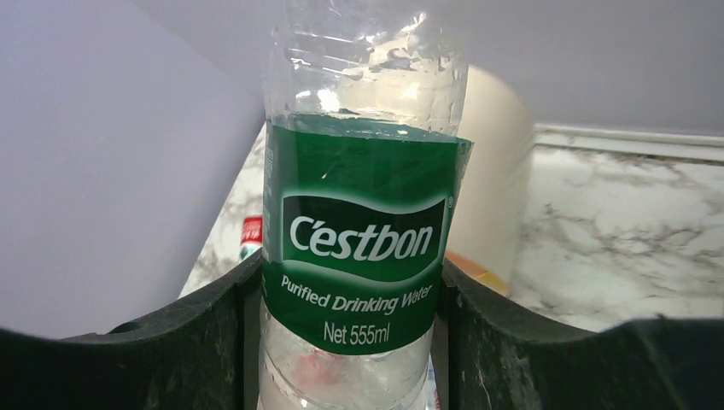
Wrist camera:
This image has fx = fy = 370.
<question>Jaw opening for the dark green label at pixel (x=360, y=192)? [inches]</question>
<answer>1.9</answer>
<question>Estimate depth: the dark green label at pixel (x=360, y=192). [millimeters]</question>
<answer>83</answer>
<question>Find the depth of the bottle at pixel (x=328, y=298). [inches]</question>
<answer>3.6</answer>
